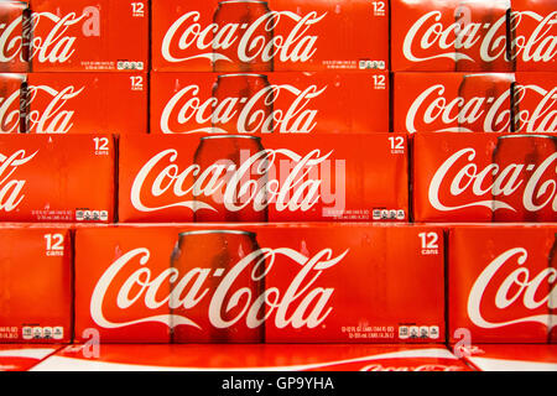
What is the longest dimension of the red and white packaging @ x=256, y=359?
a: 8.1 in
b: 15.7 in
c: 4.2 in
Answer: b
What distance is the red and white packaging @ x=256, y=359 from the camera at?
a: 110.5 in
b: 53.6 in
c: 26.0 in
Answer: c
